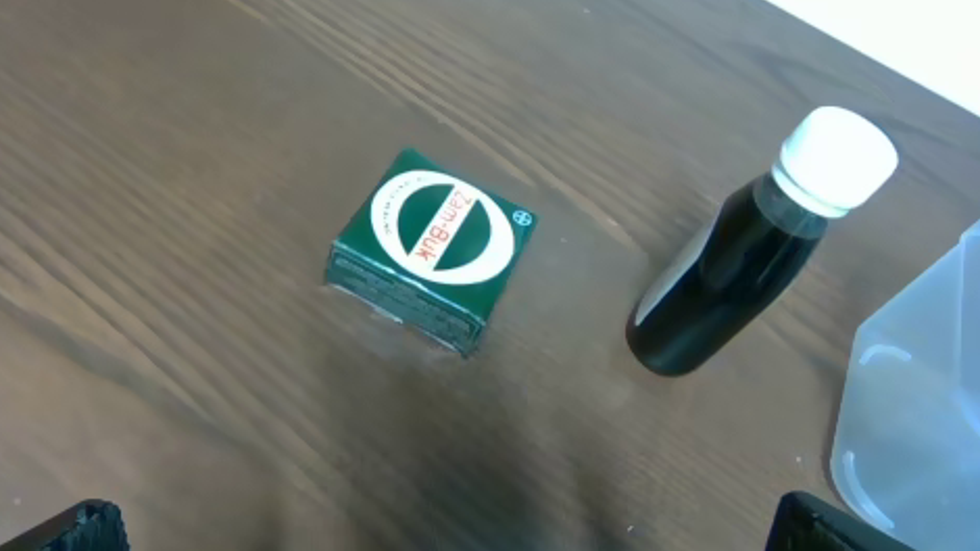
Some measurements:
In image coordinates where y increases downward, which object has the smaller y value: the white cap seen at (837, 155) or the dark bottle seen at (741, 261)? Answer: The white cap
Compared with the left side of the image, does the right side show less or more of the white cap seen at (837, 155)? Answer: More
